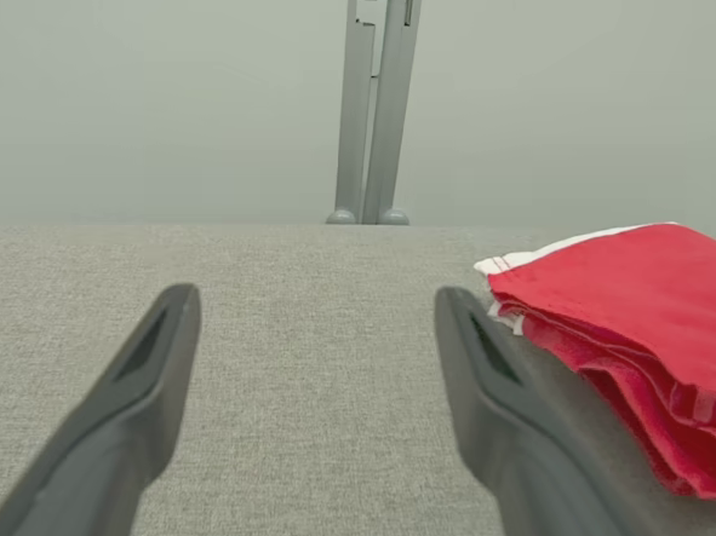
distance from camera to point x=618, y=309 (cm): 26.1
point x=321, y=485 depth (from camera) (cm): 23.1
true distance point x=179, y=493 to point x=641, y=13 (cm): 73.2
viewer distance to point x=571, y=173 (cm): 80.2
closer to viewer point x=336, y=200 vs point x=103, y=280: point x=103, y=280
